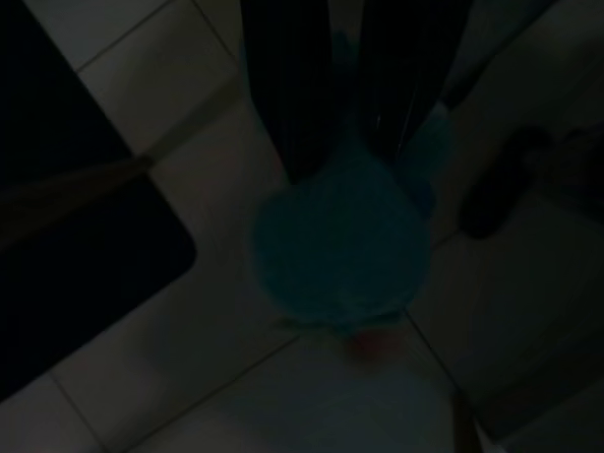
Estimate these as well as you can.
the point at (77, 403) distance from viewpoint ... 30.1 inches
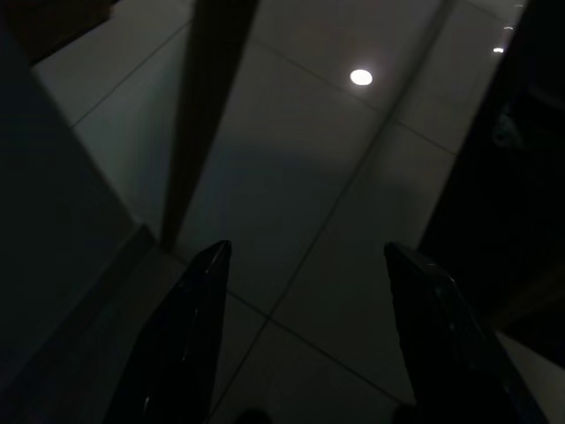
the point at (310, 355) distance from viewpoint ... 27.6 inches
